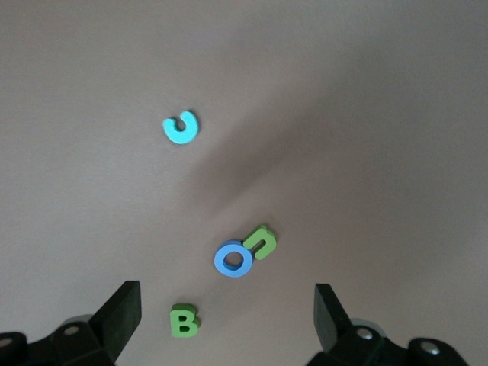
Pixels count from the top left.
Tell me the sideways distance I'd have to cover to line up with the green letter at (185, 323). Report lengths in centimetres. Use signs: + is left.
4.7
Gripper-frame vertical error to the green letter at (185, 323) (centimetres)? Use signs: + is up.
-7.6
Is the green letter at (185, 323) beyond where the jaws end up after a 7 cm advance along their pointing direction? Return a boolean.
true
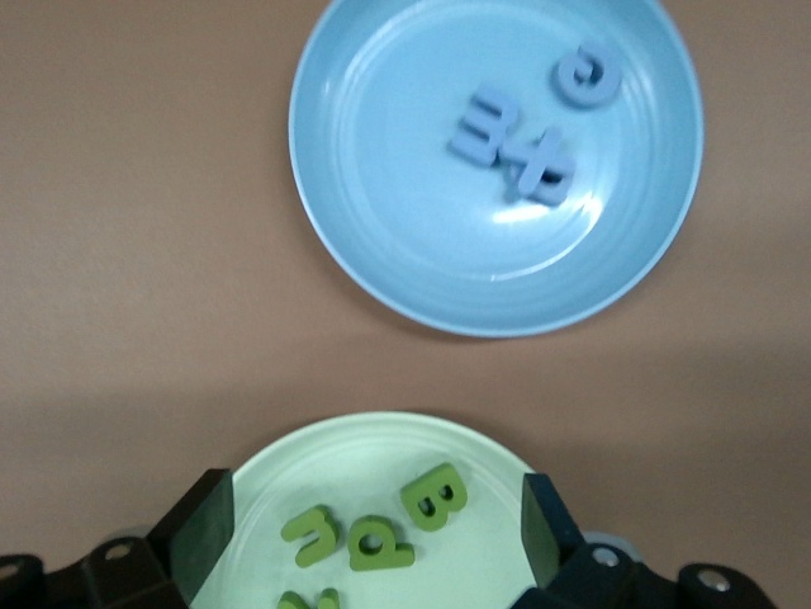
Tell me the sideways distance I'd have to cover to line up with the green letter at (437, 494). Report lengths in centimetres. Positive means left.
-2.4
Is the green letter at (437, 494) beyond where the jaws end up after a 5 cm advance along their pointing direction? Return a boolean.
true
